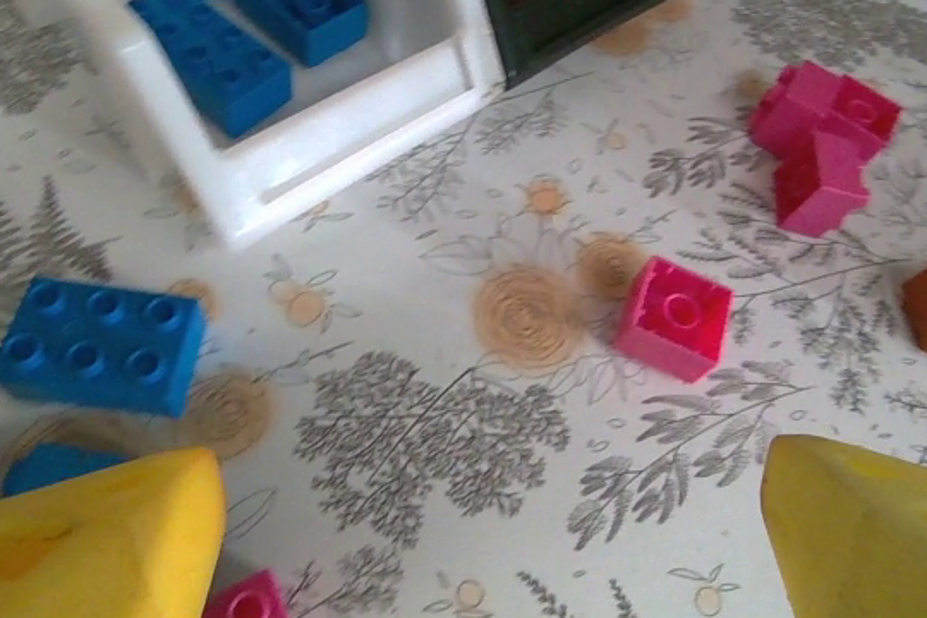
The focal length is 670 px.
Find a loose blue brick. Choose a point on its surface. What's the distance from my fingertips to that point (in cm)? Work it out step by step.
Where the fingertips would meet: at (492, 475), depth ≈ 9.4 cm
Loose blue brick: at (96, 342), depth ≈ 18.4 cm
Ahead = object depth − fingertip depth = 18.4 − 9.4 = 9.0 cm
Right of the fingertips ≈ -10.8 cm
Down from the fingertips ≈ -0.3 cm
Distance = √(ahead² + right² + down²) = √(9.0² + (-10.8)² + (-0.3)²) = 14.1 cm
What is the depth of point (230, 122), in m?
0.245
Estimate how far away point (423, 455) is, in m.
0.208
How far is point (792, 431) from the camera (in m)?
0.237
